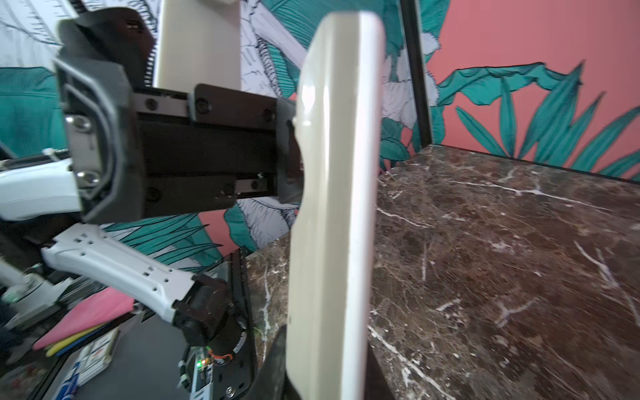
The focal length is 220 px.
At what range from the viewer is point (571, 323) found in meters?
0.278

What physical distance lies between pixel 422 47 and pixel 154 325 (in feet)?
3.458

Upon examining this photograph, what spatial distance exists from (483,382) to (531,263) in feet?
0.643

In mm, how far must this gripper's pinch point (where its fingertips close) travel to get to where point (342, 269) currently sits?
59

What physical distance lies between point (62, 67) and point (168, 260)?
2.302 feet

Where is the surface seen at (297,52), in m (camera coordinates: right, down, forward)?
(-0.052, -0.378, 0.585)

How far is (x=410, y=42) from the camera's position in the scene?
673 millimetres

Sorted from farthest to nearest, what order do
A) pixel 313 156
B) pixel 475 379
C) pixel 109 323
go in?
pixel 109 323
pixel 475 379
pixel 313 156

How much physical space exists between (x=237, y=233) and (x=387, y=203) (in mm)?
459

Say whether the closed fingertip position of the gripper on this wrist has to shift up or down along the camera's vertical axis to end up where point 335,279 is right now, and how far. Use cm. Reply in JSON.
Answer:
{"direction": "up", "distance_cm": 3.5}

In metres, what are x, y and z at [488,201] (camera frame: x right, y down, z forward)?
(0.365, -0.011, 0.479)

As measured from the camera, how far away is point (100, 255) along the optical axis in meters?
0.334

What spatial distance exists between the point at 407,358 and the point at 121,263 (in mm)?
443

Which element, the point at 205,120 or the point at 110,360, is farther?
the point at 110,360

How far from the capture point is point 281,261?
592 millimetres

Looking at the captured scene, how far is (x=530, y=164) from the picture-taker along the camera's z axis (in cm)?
51.4

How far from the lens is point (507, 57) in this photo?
501mm

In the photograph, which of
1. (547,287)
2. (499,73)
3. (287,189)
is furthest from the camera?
(499,73)

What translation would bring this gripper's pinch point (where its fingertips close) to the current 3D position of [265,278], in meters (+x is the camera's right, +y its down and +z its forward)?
(-0.130, 0.117, 0.469)

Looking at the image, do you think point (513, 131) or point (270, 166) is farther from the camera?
point (513, 131)

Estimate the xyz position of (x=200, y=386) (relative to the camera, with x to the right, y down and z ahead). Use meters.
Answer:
(-0.211, 0.302, 0.403)

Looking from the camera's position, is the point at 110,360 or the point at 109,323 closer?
the point at 110,360

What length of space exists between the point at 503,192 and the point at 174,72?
1.963 feet

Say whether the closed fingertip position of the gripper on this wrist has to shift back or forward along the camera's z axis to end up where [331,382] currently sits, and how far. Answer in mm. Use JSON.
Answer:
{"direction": "back", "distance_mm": 42}

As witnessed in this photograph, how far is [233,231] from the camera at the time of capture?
2.291ft

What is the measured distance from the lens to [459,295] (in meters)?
0.355

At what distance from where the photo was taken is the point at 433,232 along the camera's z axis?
18.51 inches
